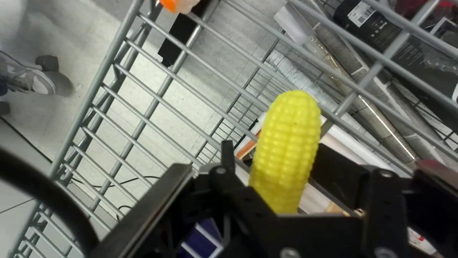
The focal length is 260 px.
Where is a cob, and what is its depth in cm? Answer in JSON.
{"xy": [288, 153], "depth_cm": 13.9}
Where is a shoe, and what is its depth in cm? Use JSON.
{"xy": [44, 84], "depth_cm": 95.6}
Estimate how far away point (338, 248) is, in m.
0.082
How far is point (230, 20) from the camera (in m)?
0.847
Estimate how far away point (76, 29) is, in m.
1.011
